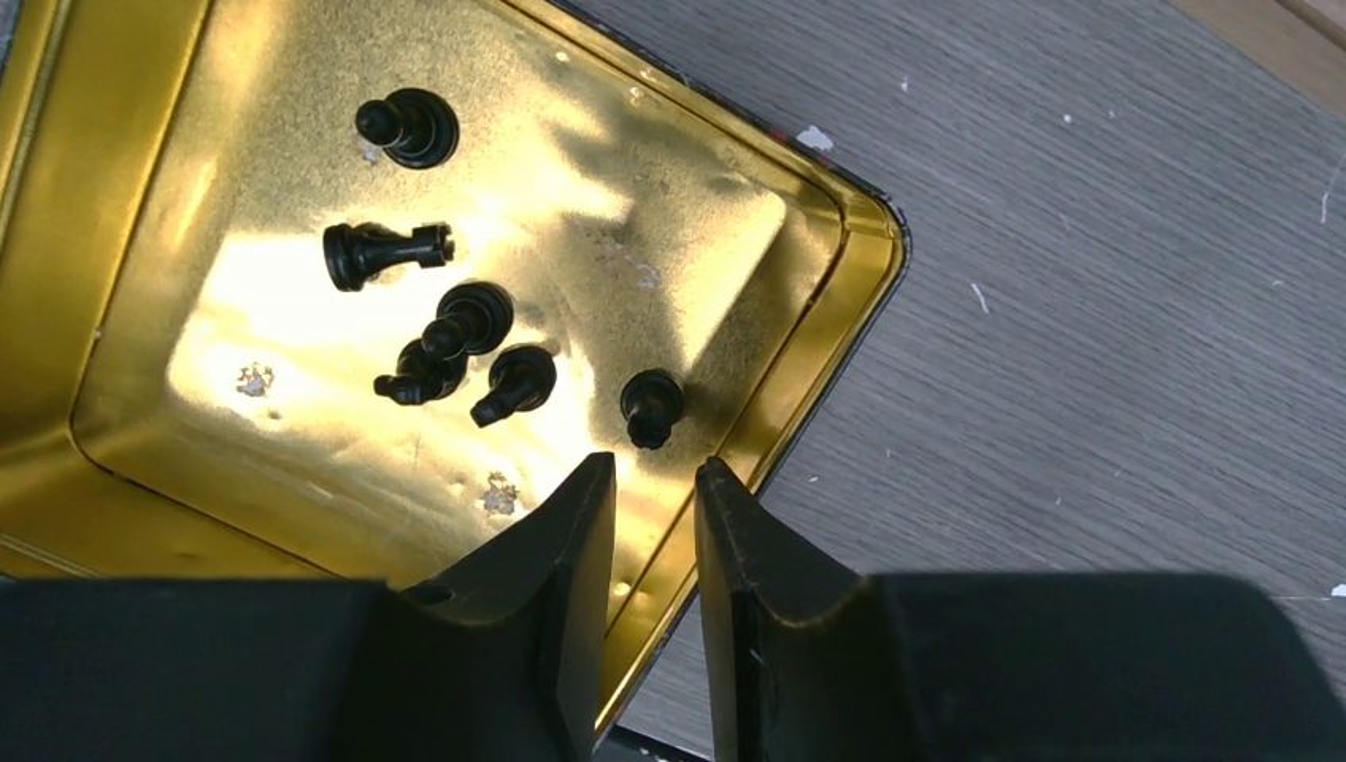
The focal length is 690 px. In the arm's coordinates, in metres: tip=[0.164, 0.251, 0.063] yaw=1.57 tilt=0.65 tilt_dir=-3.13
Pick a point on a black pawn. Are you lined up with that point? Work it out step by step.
Black pawn: at (651, 396)
Where the gripper would land if it went straight down: (654, 424)
Gap right in the image: about -0.001 m
Gap up in the image: about 0.007 m
Image right, in the arm's axes = (cos(yaw), sin(yaw)) = (cos(1.57), sin(1.57)) = (0.001, 1.000)
Image up, in the arm's axes = (-sin(yaw), cos(yaw)) = (-1.000, 0.001)
Move = gap right * image right + gap up * image up = -0.001 * (0.001, 1.000) + 0.007 * (-1.000, 0.001) = (-0.007, -0.001) m
New position = tip + move = (0.164, 0.251) + (-0.007, -0.001) = (0.157, 0.250) m
Distance to move = sqrt((-0.007)^2 + (-0.001)^2) = 0.007 m
Lined up (within 0.02 m)? 0.007 < 0.02, so yes
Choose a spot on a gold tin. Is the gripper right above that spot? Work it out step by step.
Gold tin: at (694, 254)
Where the gripper would land if it went straight down: (654, 424)
Gap right in the image: about 0.010 m
Gap up in the image: about 0.045 m
Image right, in the arm's axes = (cos(yaw), sin(yaw)) = (cos(1.57), sin(1.57)) = (0.001, 1.000)
Image up, in the arm's axes = (-sin(yaw), cos(yaw)) = (-1.000, 0.001)
Move = gap right * image right + gap up * image up = 0.010 * (0.001, 1.000) + 0.045 * (-1.000, 0.001) = (-0.045, 0.010) m
New position = tip + move = (0.164, 0.251) + (-0.045, 0.010) = (0.119, 0.261) m
Distance to move = sqrt((-0.045)^2 + 0.010^2) = 0.046 m
Lined up (within 0.02 m)? 0.046 >= 0.02, so no
